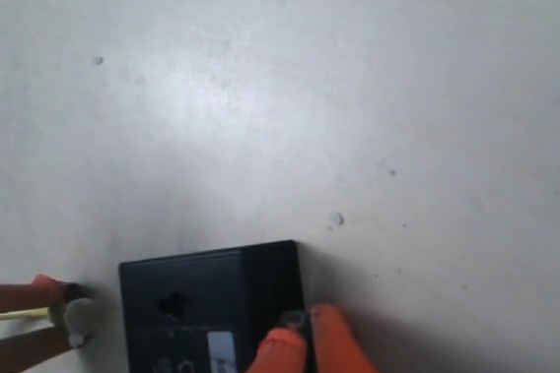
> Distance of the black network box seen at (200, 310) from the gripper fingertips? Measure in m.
Approx. 0.029 metres
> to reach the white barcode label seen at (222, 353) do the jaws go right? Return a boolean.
False
